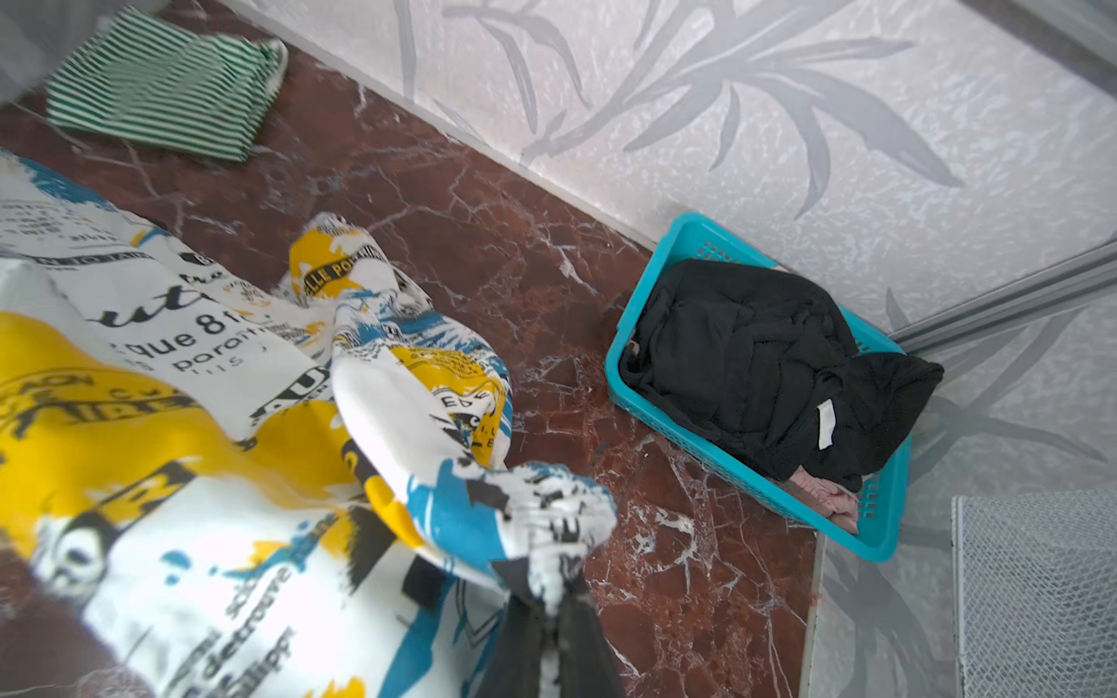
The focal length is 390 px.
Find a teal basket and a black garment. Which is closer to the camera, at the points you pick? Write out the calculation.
Teal basket: at (700, 238), depth: about 50.8 cm
Black garment: at (742, 347), depth: about 44.4 cm
Comparison: 44.4 < 50.8
Closer to the camera: black garment
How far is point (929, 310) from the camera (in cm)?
52.7
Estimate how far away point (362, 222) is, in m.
0.510
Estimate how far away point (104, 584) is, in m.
0.072
